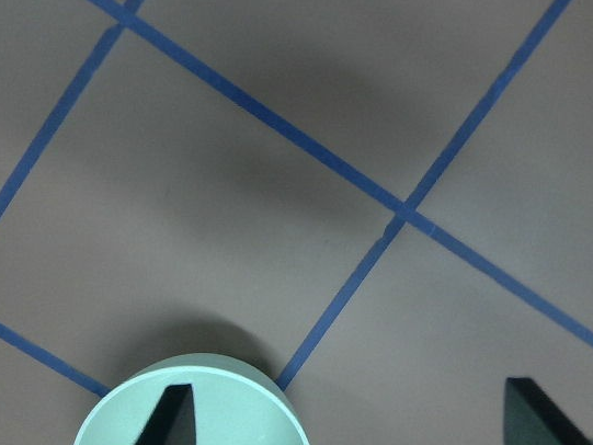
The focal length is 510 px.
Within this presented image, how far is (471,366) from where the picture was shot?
379mm

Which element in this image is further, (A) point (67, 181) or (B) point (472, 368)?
(B) point (472, 368)

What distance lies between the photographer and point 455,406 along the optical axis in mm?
383

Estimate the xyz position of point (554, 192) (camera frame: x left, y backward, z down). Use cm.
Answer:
(-18.5, -36.1, -2.2)

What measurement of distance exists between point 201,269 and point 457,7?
253mm

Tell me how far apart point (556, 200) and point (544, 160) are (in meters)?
0.030

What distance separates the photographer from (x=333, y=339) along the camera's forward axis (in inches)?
14.70

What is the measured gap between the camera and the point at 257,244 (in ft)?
1.185

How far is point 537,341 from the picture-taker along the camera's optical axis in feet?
1.236

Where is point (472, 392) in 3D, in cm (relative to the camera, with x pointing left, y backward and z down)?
(-13.2, -38.2, 12.8)

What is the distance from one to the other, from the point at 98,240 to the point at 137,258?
0.030 metres

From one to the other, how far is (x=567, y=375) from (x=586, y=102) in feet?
0.663

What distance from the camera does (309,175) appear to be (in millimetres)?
355

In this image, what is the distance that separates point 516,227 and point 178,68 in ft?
0.862

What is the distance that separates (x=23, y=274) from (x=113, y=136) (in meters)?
0.117

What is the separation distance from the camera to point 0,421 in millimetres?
377

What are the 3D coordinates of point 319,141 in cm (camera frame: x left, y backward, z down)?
(-1.6, -35.1, -5.6)

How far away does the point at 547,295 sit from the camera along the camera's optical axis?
372mm

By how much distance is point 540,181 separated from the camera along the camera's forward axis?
359mm

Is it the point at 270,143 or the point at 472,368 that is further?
the point at 472,368
